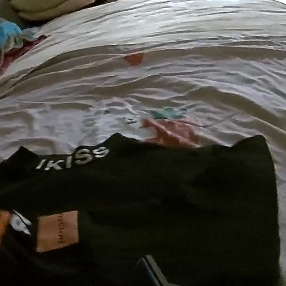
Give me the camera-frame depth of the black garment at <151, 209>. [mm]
239 mm
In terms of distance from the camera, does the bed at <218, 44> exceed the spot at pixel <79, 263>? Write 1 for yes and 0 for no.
1
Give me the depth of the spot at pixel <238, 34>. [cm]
59.0 cm
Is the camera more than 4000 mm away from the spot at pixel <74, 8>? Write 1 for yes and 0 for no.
0
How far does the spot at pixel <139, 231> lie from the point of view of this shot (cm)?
22.3 cm
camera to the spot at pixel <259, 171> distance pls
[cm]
23.3 cm
